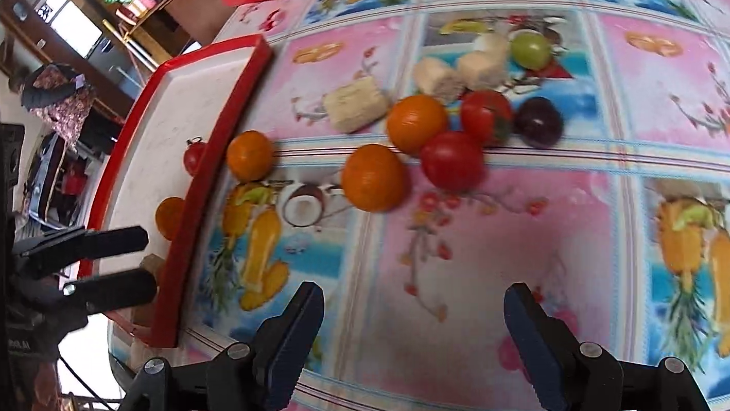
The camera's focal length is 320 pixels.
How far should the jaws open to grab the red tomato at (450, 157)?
About 1.2 in.
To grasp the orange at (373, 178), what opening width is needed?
1.4 in
